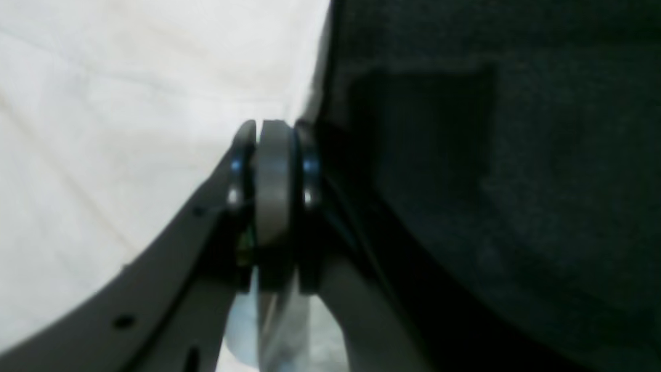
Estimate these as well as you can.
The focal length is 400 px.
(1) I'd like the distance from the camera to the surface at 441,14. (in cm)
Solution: Roughly 11.5 centimetres.
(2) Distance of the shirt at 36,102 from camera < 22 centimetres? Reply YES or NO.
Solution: YES
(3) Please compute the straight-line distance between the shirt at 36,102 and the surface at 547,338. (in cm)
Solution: Around 20.1 centimetres.
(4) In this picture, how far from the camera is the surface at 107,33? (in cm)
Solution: That's 12.7 centimetres.
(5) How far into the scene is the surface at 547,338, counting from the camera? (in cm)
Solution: Roughly 14.3 centimetres from the viewpoint.
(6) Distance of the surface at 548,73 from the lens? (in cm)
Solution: Depth: 11.7 centimetres.
